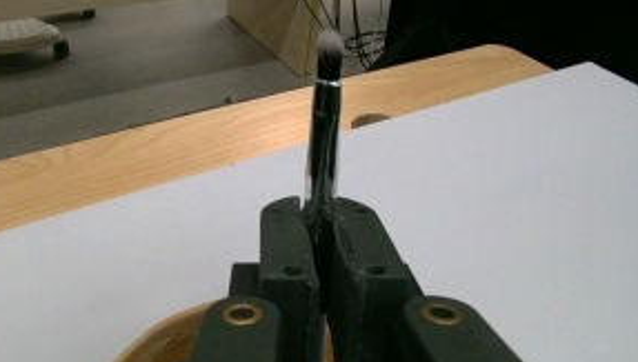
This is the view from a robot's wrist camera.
Of the two, point column 481, row 274 and point column 245, row 123, which one is farther back?
1: point column 481, row 274
2: point column 245, row 123
2: point column 245, row 123
What distance separates point column 152, row 358 from the camera?
1: 13.2 cm
2: 7.2 cm
3: 24.3 cm
1: 13.2 cm
Give me the range from the camera to point column 21, row 327.
1: 20.8 cm
2: 45.7 cm
1: 20.8 cm
